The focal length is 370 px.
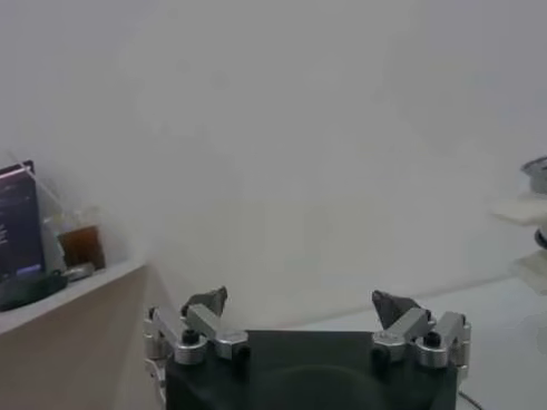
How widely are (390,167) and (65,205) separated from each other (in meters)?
0.653

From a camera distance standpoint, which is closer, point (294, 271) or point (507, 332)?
point (507, 332)

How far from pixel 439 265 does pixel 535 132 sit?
275 millimetres

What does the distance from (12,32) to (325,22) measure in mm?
629

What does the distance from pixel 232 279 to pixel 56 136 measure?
46.2 centimetres

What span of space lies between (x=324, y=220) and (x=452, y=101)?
0.981 feet

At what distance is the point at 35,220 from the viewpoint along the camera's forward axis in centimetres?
75.7

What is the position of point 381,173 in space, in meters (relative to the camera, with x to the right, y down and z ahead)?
(0.192, -0.056, 0.641)

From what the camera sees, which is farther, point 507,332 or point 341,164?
point 341,164

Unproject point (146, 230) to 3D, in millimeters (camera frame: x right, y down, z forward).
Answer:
(-252, 50, 739)

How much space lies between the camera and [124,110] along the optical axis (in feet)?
2.380

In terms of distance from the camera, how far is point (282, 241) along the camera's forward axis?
26.92 inches

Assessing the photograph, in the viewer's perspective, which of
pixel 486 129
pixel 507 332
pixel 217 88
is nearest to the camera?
pixel 507 332

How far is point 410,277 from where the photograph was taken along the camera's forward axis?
25.34 inches

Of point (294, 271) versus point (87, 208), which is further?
point (87, 208)

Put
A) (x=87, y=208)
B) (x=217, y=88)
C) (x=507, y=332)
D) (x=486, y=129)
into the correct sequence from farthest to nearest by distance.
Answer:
(x=87, y=208) > (x=217, y=88) > (x=486, y=129) > (x=507, y=332)

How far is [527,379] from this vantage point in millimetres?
363

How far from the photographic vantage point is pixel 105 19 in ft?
2.350

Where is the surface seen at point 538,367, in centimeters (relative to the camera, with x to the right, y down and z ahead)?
(28.6, 17.4, 37.7)

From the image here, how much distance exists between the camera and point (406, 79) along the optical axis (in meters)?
0.622

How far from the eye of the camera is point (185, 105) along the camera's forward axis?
0.700 m

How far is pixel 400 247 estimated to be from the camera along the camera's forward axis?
2.112 ft

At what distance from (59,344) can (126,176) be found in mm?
409
